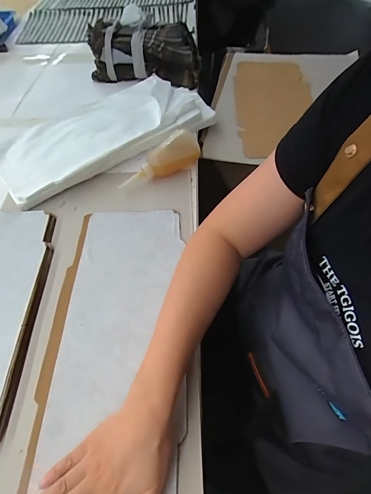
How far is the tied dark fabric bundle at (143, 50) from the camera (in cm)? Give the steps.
Endpoints: (89, 46), (198, 51)
Physical span ≈ 29.3 cm
Span in pixels = sqrt((198 - 89)^2 + (51 - 46)^2) = 109 px
Focal length ≈ 310 px
Depth = focal length * physical span / span in pixels = 310 * 29.3 / 109 = 83.3 cm
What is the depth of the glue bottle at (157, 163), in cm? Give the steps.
Endpoints: (119, 188), (188, 130)
Physical span ≈ 17.8 cm
Span in pixels = sqrt((188 - 119)^2 + (188 - 130)^2) = 90 px
Depth = focal length * physical span / span in pixels = 310 * 17.8 / 90 = 61.3 cm
